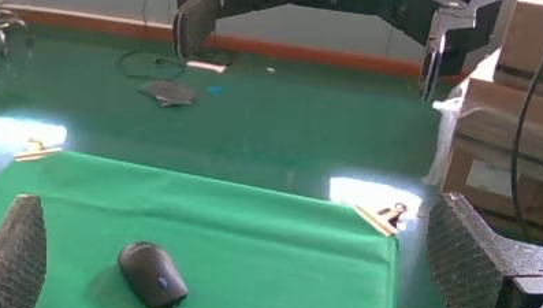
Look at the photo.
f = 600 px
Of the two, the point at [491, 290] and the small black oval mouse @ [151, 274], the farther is the small black oval mouse @ [151, 274].
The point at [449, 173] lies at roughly 2179 millimeters from the camera.
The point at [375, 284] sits 757 millimeters from the camera.
